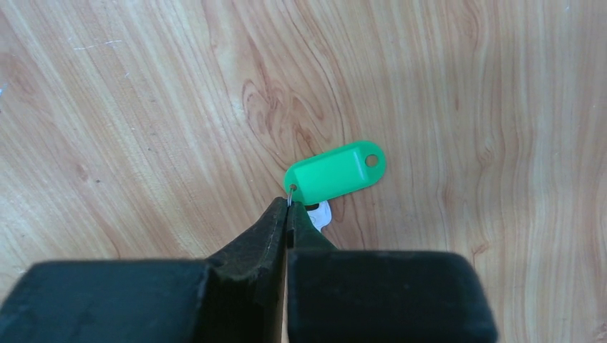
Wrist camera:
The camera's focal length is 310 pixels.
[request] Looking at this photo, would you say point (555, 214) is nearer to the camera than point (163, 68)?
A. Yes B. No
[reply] B. No
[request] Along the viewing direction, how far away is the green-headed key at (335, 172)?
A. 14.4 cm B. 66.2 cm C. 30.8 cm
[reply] A. 14.4 cm
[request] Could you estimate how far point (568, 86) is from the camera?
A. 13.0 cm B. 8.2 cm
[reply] A. 13.0 cm
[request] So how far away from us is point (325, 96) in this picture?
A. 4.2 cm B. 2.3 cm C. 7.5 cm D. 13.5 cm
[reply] D. 13.5 cm
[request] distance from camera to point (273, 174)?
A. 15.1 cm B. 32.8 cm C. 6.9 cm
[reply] A. 15.1 cm
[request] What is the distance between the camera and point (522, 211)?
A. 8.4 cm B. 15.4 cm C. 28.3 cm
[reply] B. 15.4 cm
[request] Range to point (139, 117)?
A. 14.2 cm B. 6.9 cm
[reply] A. 14.2 cm
